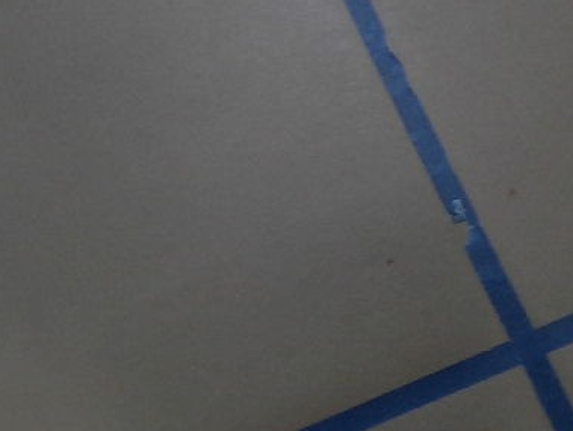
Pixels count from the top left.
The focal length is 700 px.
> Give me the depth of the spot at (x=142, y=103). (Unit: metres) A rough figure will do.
approximately 0.31 m
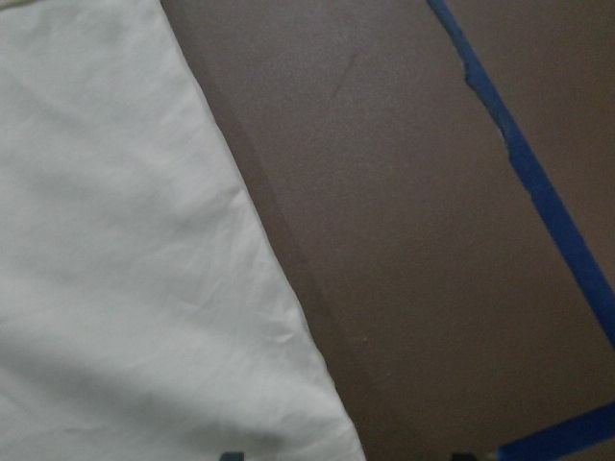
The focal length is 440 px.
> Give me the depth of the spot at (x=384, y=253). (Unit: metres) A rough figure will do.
approximately 0.18 m
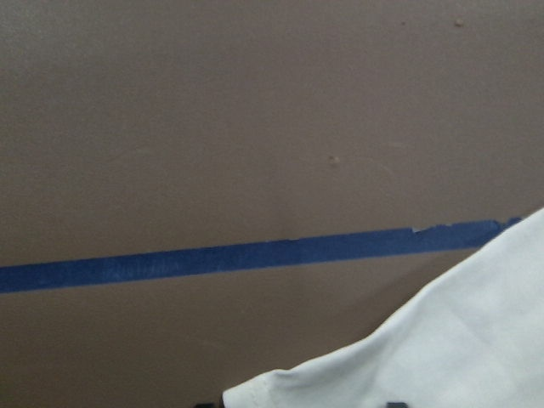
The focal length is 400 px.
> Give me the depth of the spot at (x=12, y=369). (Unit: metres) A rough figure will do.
approximately 0.15 m
